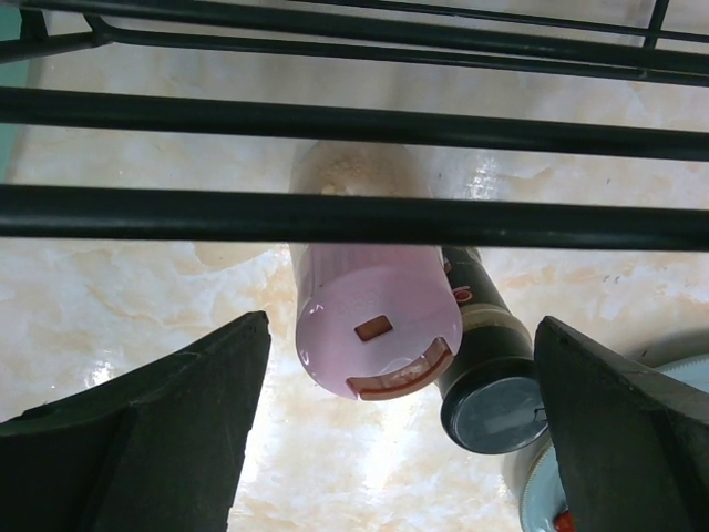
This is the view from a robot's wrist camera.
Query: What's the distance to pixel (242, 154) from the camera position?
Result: Around 21.3 cm.
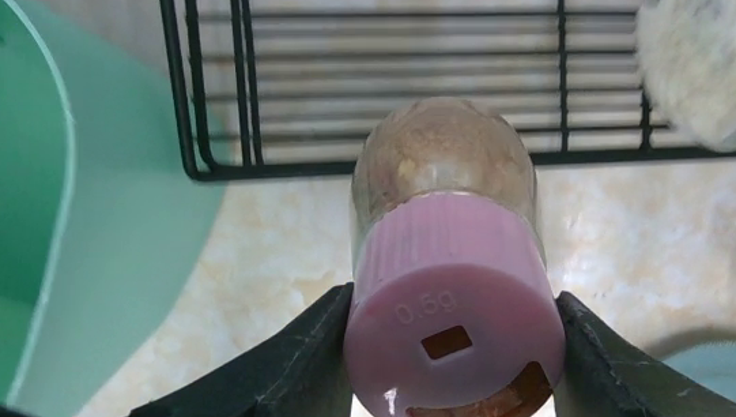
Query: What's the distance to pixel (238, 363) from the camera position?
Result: Around 9.9 cm.
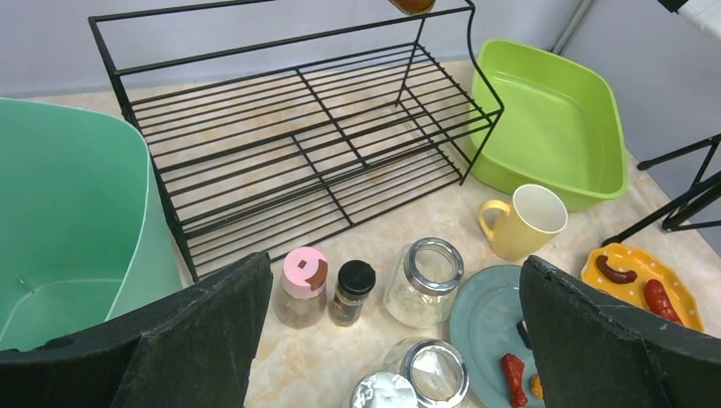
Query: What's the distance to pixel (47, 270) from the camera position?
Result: Around 49.1 cm.
